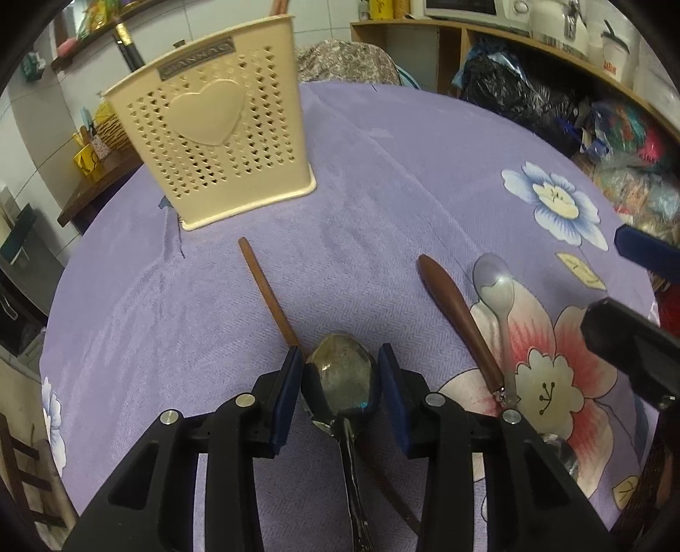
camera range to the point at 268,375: 10 cm
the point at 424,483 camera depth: 9 cm
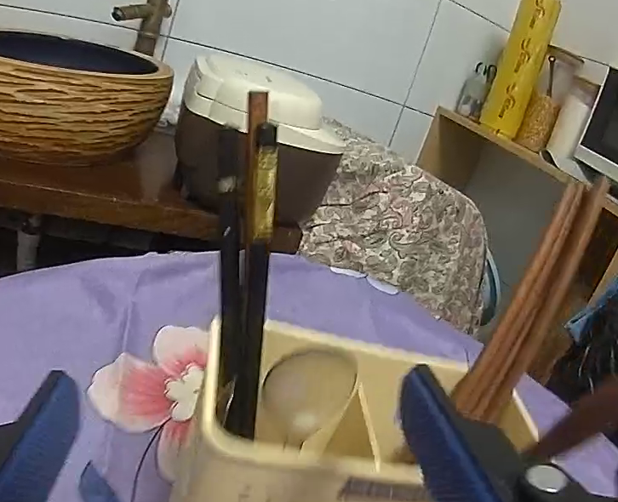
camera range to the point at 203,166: 66 cm
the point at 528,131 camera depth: 111 cm
